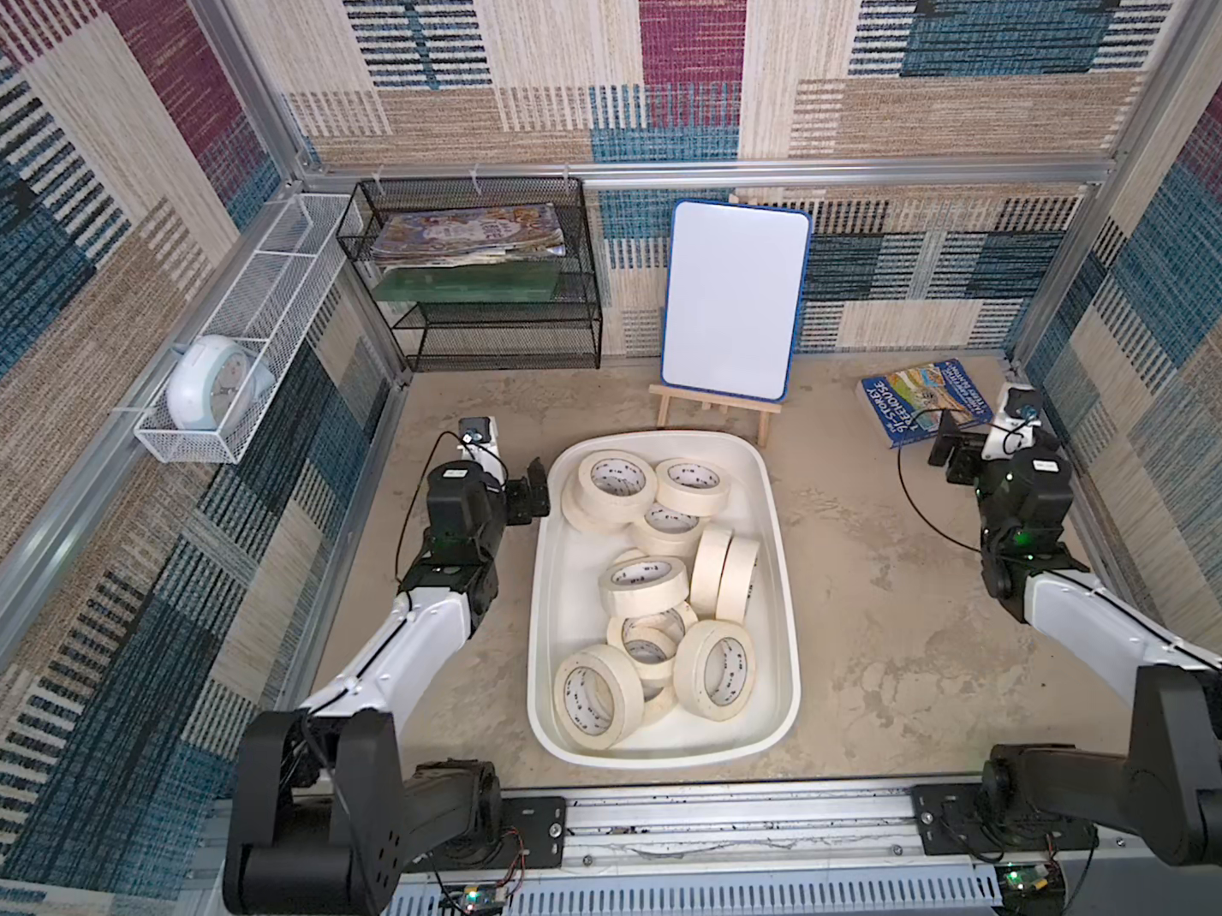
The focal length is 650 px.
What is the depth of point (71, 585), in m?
0.602
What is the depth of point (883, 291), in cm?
117.7
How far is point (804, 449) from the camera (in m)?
1.116
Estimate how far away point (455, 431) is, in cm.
75.1
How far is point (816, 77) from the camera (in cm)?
87.8
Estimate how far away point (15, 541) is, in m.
0.548
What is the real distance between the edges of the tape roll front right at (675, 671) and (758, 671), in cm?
12.2
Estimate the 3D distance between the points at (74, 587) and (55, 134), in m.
0.416
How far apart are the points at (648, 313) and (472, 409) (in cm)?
36.4
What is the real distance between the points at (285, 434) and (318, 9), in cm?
55.3
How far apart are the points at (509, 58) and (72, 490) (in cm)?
67.6
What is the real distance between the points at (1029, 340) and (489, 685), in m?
1.114
